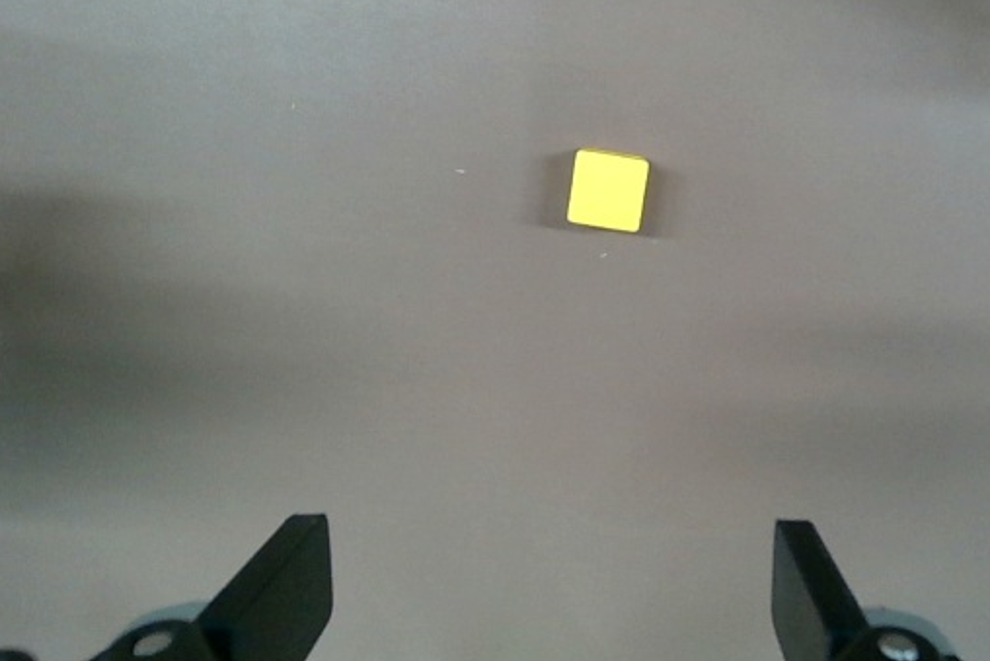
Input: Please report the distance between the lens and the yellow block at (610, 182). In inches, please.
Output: Roughly 20.3 inches.
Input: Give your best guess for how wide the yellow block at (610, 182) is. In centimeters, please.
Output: Around 5.0 centimeters, I'd say.
